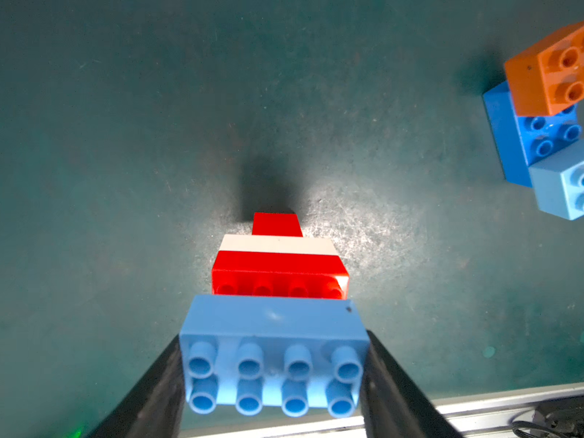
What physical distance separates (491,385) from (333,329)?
0.905 feet

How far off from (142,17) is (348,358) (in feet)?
0.628

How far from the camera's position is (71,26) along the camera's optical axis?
13.1 centimetres

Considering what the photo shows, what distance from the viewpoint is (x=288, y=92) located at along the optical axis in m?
0.155

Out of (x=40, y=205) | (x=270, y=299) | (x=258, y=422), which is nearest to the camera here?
(x=270, y=299)

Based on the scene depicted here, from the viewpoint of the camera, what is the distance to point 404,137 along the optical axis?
0.171 metres

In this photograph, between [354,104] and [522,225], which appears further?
[522,225]

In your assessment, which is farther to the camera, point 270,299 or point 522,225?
point 522,225

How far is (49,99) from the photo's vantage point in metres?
0.142

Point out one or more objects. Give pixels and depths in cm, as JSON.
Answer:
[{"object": "part-built carrot", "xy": [278, 266], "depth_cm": 10.1}, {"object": "blue brick", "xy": [271, 322], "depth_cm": 7.8}]

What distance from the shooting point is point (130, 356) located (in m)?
0.213

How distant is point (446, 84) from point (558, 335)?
0.237 meters

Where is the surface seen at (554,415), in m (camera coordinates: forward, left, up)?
(0.259, -0.246, -0.174)

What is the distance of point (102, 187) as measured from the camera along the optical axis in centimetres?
16.3

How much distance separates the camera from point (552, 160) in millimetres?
155

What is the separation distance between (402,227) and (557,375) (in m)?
0.221

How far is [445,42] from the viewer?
0.155 m

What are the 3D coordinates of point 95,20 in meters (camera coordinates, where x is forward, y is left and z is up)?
(0.132, 0.116, 0.109)
